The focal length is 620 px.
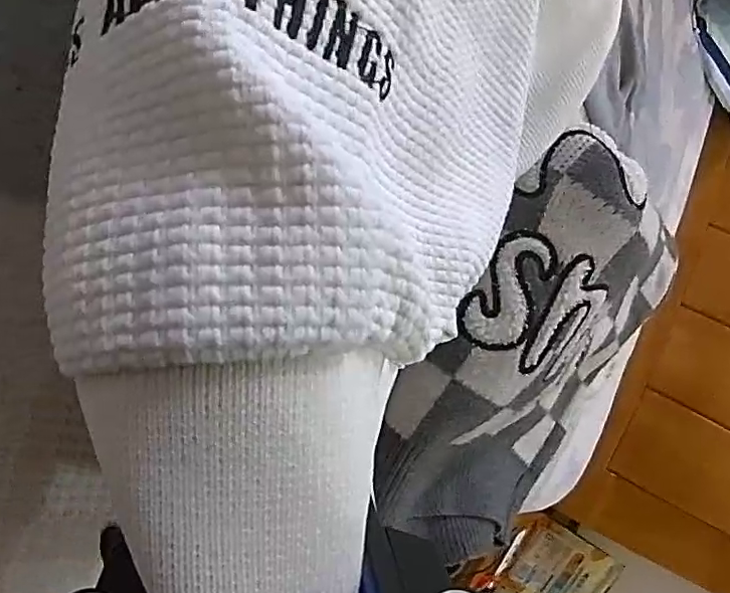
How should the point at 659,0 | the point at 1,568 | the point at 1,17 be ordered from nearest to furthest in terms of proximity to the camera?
1. the point at 1,17
2. the point at 1,568
3. the point at 659,0

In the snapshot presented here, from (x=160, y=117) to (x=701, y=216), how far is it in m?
1.281

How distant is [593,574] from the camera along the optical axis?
1.132 meters

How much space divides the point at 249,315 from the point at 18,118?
0.133m

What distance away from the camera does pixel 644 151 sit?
0.801 metres

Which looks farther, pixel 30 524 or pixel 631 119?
pixel 631 119

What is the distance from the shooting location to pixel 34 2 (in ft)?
0.483

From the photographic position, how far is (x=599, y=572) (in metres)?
1.129

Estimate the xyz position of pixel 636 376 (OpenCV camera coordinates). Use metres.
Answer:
(0.547, 0.148, 1.135)

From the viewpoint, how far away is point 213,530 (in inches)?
3.08

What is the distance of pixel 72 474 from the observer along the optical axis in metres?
0.220

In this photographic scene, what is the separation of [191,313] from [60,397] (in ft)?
0.533

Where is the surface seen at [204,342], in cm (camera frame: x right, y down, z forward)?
(-2.0, 0.6, 7.4)

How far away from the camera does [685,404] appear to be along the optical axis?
108.6 cm

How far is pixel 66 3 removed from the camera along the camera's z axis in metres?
0.155

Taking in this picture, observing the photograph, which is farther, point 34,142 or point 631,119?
point 631,119

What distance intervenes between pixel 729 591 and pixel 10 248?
133.9 centimetres
